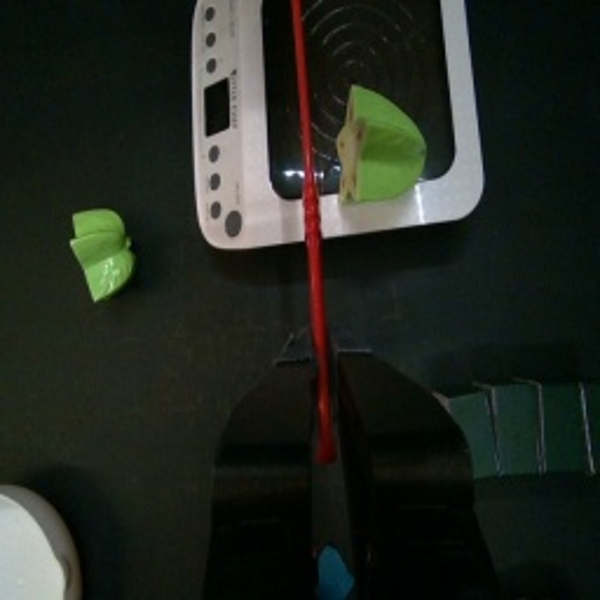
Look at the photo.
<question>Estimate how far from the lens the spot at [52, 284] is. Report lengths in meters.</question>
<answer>0.268 meters</answer>
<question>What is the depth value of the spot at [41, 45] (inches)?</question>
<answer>11.4 inches</answer>
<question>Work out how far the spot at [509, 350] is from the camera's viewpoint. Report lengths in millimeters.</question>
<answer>223 millimeters</answer>
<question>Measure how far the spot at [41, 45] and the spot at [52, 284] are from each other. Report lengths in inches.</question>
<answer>5.8 inches</answer>
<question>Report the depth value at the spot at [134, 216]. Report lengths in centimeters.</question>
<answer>26.2 centimeters</answer>
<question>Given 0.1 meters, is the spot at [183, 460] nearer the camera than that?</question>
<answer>No</answer>
